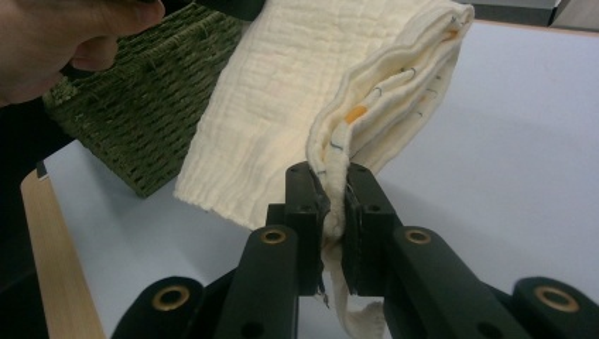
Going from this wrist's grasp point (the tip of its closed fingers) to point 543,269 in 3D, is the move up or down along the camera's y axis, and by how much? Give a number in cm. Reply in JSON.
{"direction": "down", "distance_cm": 5.4}

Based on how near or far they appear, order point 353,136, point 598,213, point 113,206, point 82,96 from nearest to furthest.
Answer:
point 353,136
point 598,213
point 82,96
point 113,206

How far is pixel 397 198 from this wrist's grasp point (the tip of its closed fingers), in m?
0.15

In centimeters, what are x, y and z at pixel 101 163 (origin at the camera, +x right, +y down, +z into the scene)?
(-24.8, -0.7, 38.2)

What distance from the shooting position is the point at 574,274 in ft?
0.59

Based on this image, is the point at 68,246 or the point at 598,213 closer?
the point at 598,213

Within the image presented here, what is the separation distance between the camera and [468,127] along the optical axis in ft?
0.89

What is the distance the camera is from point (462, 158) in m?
0.25

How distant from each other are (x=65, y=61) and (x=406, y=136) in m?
0.20

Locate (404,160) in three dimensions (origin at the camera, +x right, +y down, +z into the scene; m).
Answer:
(0.092, -0.008, 0.267)

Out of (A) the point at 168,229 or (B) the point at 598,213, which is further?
(A) the point at 168,229

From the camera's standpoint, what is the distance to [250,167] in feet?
0.42

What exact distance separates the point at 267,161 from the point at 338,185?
4.2 cm

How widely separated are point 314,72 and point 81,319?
26.8 cm

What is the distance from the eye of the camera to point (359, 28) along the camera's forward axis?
0.503 feet

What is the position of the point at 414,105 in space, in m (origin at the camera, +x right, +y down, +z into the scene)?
(0.045, -0.025, 0.120)

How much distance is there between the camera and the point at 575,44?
306mm

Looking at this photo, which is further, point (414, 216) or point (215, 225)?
point (215, 225)

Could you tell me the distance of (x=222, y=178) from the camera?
133mm

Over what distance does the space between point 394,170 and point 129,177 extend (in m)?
0.25

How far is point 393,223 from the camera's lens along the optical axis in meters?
0.07

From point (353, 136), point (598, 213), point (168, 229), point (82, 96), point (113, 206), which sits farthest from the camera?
point (113, 206)

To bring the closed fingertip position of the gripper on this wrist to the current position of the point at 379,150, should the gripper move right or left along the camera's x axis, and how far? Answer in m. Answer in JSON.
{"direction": "right", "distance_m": 0.023}

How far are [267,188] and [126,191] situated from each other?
282 millimetres

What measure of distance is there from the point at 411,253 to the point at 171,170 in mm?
304

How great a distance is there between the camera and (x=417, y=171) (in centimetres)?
25.6

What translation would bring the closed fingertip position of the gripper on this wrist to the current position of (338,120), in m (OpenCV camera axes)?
(0.006, -0.024, 0.000)
